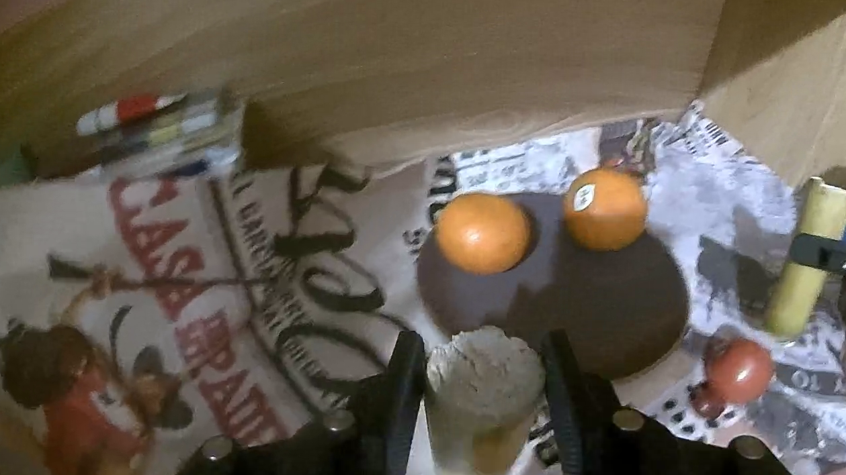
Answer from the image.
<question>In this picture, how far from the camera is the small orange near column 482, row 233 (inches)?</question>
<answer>10.5 inches</answer>
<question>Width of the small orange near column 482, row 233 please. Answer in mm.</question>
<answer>64 millimeters</answer>
